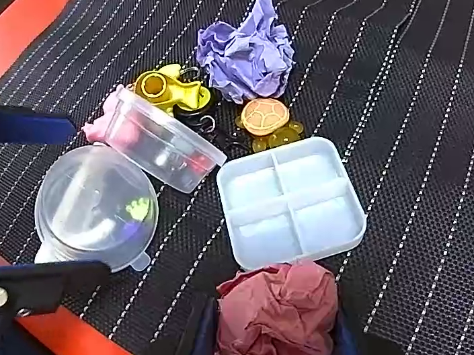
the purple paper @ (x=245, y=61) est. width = 4.9 centimetres
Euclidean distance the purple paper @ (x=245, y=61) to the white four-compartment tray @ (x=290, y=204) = 7.9 centimetres
